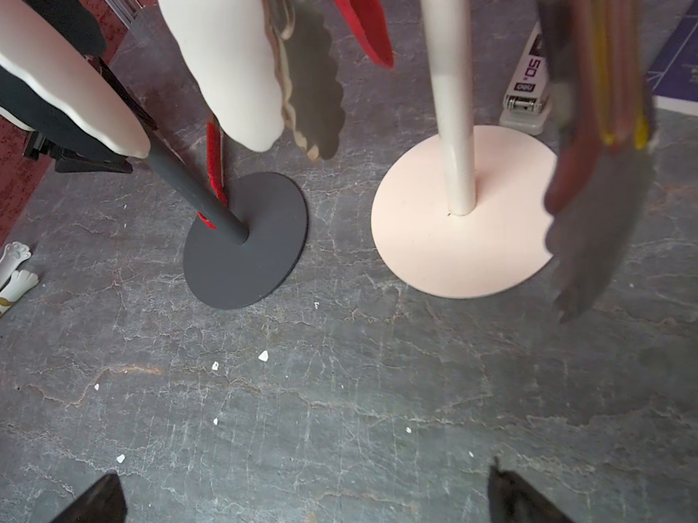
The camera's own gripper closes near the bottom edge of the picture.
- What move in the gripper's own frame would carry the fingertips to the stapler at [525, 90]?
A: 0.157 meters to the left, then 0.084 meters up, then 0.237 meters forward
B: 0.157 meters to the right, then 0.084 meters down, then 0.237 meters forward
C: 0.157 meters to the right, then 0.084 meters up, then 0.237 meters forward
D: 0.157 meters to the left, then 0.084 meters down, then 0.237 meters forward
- C
